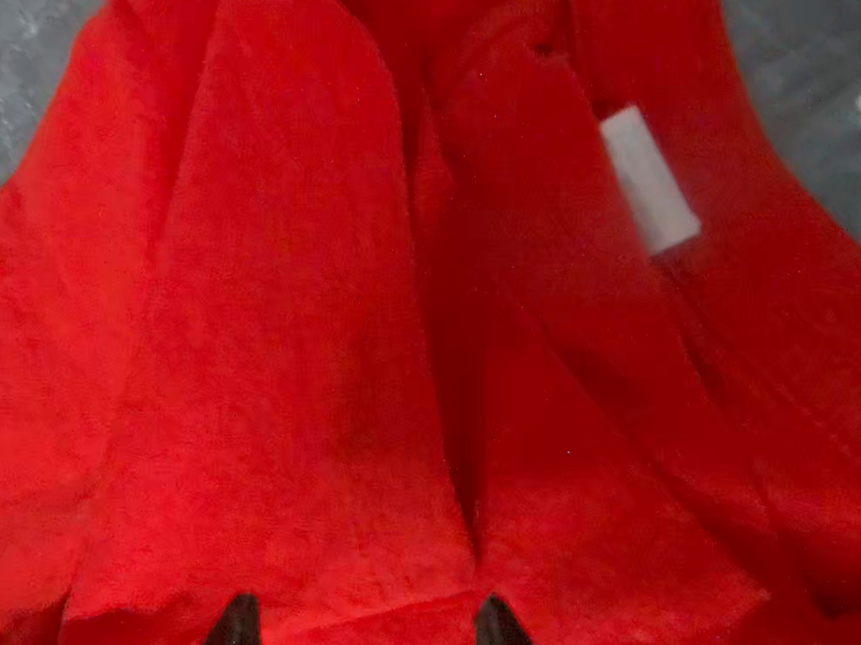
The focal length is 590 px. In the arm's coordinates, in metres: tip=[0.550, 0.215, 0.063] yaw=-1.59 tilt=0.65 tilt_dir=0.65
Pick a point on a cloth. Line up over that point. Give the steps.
Cloth: at (302, 350)
Going straight down, the gripper lands at: (422, 553)
Gap right in the picture ≈ -0.025 m
Gap up in the picture ≈ 0.039 m
Picture right, in the arm's axes = (cos(yaw), sin(yaw)) = (cos(-1.59), sin(-1.59)) = (-0.019, -1.000)
Picture up, in the arm's axes = (-sin(yaw), cos(yaw)) = (1.000, -0.019)
Move = gap right × picture right + gap up × picture up = -0.025 × (-0.019, -1.000) + 0.039 × (1.000, -0.019) = (0.039, 0.024) m
New position = tip + move = (0.550, 0.215) + (0.039, 0.024) = (0.589, 0.239) m
Length of the move = √(0.039² + 0.024²) = 0.046 m
Lined up before the move (within 0.02 m)? 0.046 ≥ 0.02, so no
